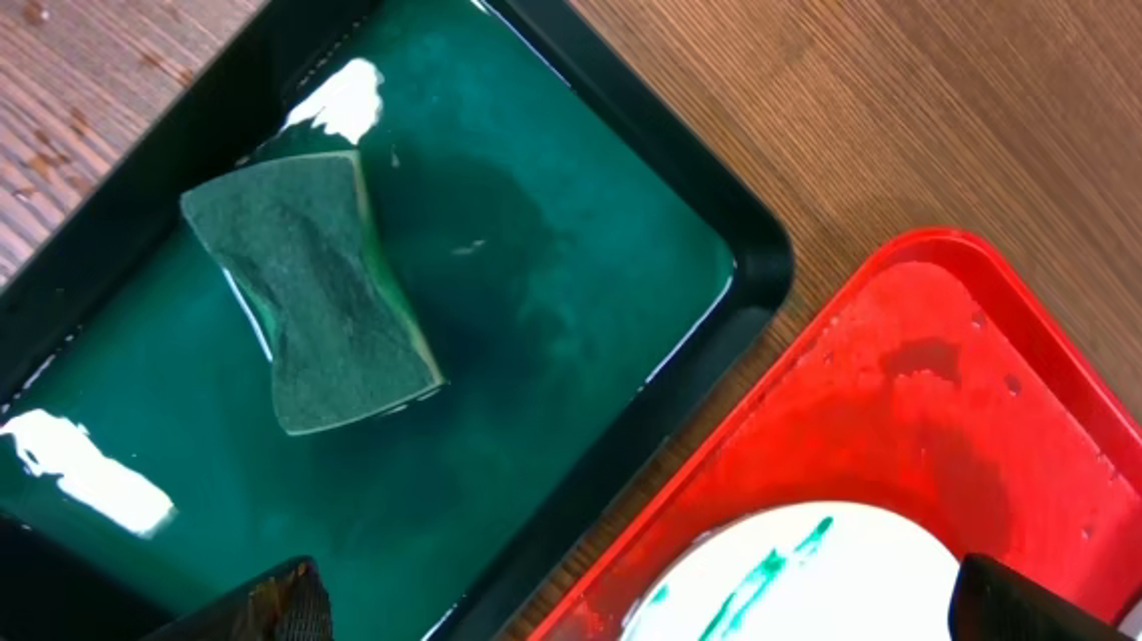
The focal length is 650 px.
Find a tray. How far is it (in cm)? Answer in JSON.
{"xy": [557, 203], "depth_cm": 25.3}
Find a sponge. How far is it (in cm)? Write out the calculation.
Position in the image: (277, 217)
Endpoints: (262, 163), (360, 417)
Apparent size = √((360 - 262)² + (417 - 163)²) = 272 px
Actual size ≈ 8.7 cm
Distance = focal length × actual size / apparent size = 650 × 8.7 / 272 = 20.8 cm
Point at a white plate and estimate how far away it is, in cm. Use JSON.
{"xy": [790, 623], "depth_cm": 30.0}
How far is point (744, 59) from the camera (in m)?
0.27
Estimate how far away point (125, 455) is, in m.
0.23
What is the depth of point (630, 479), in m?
0.24
